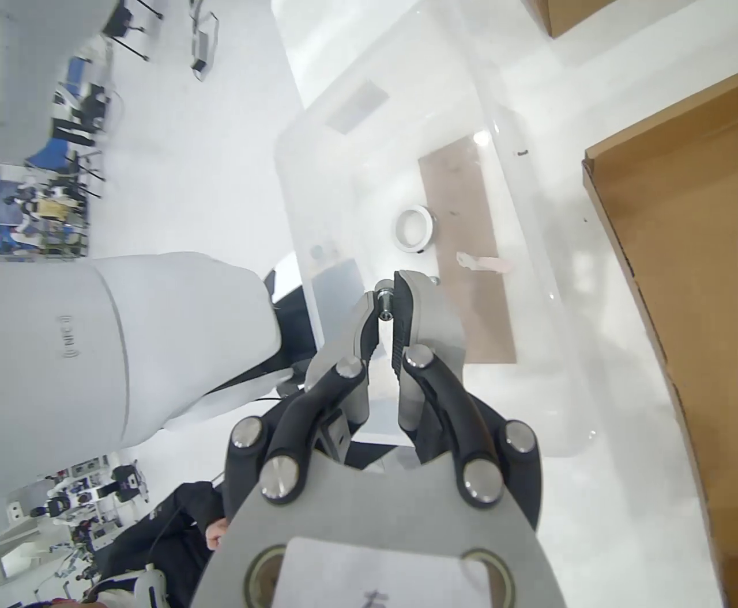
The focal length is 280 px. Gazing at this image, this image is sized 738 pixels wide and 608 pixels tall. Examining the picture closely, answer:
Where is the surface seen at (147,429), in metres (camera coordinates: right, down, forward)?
(-0.254, 0.156, 0.282)

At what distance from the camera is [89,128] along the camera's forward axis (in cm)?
309.6

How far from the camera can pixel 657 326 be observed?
0.188 m

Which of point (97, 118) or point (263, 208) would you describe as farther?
point (97, 118)

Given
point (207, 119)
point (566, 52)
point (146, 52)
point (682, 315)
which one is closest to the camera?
point (682, 315)

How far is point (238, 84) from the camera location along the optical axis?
155.8 cm

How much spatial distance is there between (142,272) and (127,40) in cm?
425.3

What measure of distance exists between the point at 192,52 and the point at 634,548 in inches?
117.18

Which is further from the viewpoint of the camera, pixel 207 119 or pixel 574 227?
pixel 207 119

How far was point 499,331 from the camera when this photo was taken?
254 millimetres

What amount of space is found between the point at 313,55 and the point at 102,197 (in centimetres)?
439.3

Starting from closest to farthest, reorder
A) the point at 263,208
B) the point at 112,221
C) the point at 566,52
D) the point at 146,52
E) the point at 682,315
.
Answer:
the point at 682,315 < the point at 566,52 < the point at 263,208 < the point at 146,52 < the point at 112,221

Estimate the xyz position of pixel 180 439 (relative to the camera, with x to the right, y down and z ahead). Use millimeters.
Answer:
(-1681, 1285, 2206)

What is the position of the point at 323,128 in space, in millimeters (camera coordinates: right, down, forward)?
(-51, -153, 259)

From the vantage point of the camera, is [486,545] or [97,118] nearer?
[486,545]

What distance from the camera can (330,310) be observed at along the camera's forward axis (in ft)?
0.910

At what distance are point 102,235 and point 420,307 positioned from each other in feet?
15.221

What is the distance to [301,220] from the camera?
0.895ft

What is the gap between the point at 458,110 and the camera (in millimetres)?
261

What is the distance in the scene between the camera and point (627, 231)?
19.4cm

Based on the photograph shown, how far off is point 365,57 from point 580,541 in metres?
0.446

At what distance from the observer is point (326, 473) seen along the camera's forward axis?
0.060 meters

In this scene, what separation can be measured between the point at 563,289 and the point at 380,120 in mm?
231
